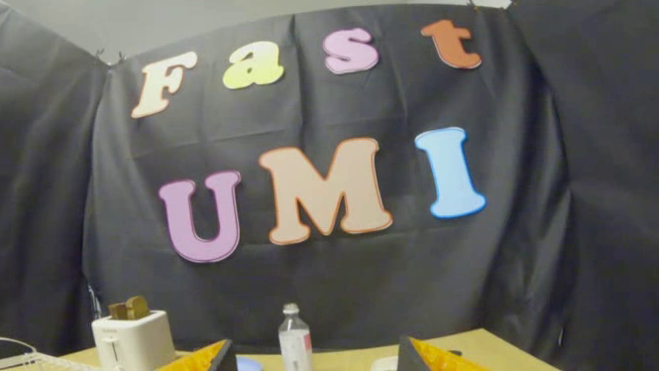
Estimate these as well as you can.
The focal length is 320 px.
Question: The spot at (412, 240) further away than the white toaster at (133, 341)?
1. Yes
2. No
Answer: 1

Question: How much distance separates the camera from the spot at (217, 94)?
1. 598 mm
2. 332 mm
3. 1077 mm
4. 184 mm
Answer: 3

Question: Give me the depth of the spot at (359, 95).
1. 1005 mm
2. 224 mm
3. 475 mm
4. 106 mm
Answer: 1

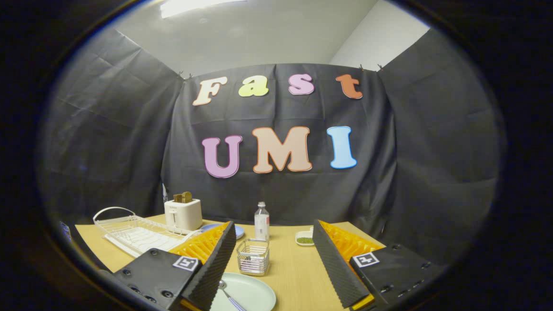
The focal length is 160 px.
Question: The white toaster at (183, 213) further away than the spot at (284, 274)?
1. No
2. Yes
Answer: 2

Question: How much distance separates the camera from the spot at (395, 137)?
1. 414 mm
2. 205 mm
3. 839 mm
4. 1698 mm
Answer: 3

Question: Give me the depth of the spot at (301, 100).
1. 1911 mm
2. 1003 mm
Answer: 2

